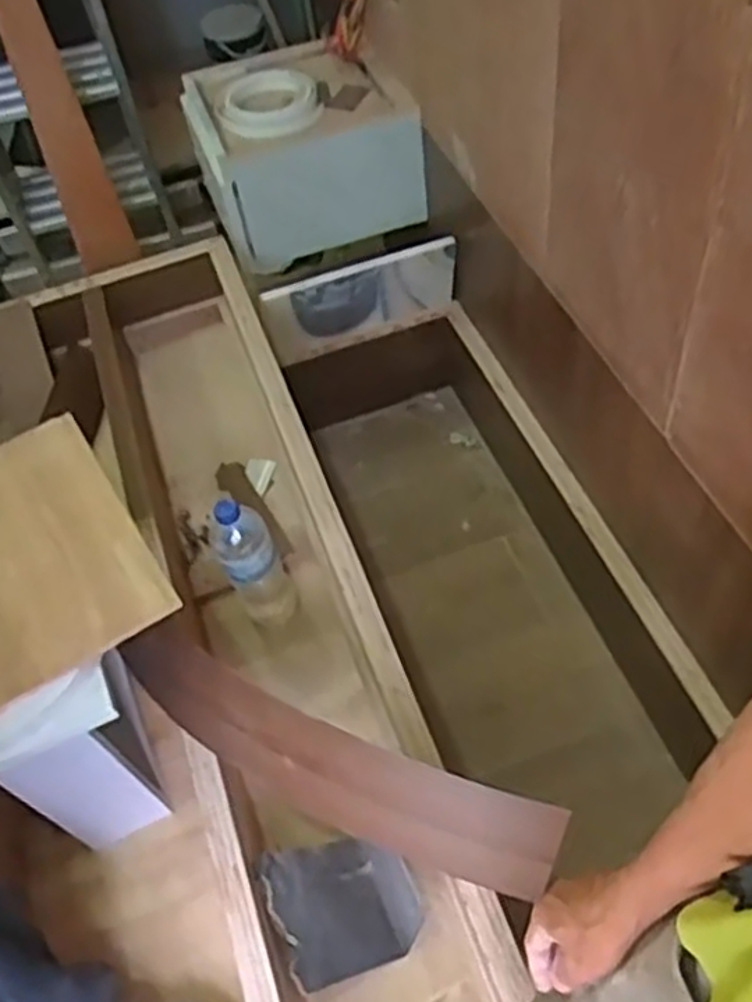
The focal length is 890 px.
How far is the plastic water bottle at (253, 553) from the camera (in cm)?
124.1
